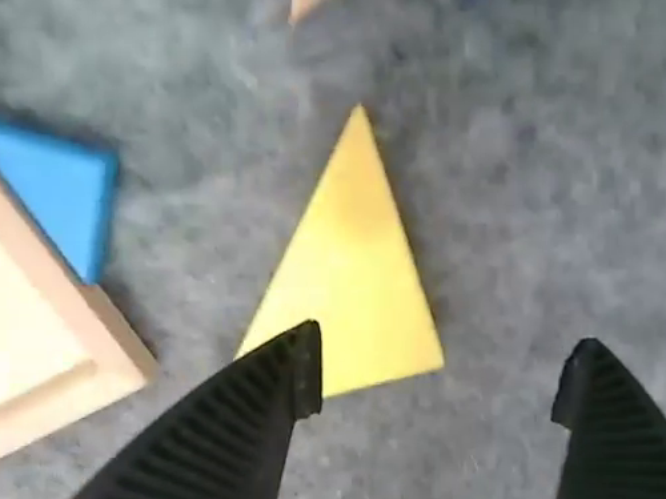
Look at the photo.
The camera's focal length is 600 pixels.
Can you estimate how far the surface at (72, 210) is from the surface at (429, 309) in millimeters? 98 millimeters
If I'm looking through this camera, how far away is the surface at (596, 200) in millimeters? 151 millimeters
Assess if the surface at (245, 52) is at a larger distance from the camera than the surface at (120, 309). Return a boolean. False
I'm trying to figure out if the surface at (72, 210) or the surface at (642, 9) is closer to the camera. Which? The surface at (642, 9)
